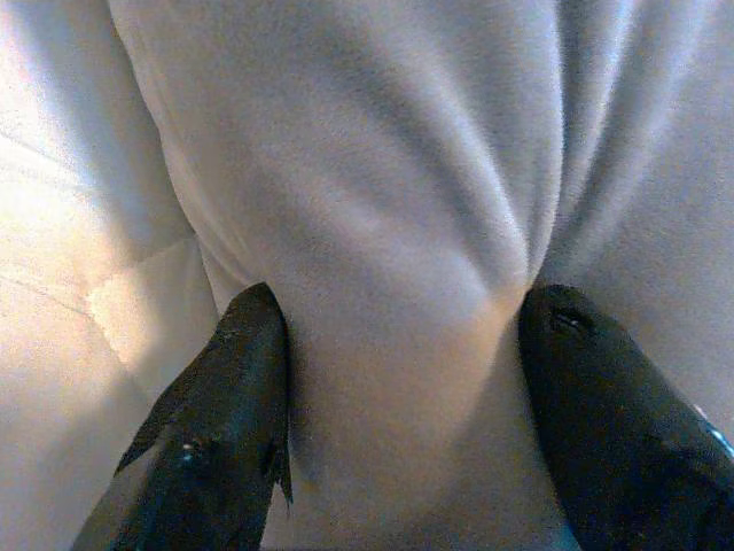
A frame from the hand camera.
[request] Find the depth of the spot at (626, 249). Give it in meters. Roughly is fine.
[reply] Approx. 0.09 m.
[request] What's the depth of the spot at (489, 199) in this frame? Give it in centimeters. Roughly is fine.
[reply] Approx. 7 cm.
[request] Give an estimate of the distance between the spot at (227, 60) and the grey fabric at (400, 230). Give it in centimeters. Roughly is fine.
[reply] Approx. 4 cm.
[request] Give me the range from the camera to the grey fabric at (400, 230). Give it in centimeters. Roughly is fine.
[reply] Approx. 7 cm.
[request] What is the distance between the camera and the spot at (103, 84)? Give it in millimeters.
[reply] Approx. 107 mm.
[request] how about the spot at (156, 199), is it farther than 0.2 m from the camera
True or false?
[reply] False.
